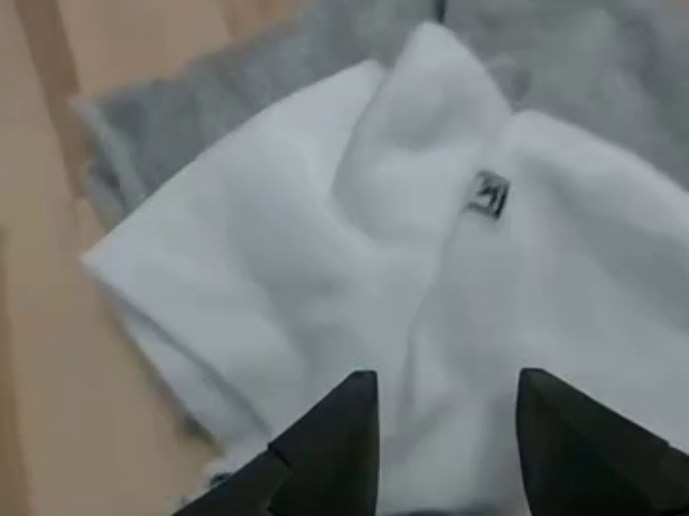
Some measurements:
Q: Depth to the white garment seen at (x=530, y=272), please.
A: The distance between the lens and the white garment seen at (x=530, y=272) is 0.123 metres.
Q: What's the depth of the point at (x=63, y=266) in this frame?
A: In camera coordinates, the point at (x=63, y=266) has a depth of 0.153 metres.
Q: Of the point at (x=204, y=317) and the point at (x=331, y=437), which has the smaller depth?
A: Between the point at (x=204, y=317) and the point at (x=331, y=437), the one closer to the camera is the point at (x=331, y=437).
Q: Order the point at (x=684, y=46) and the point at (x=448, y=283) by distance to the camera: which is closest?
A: When the point at (x=684, y=46) and the point at (x=448, y=283) are compared by distance to the camera, the closer is the point at (x=448, y=283).
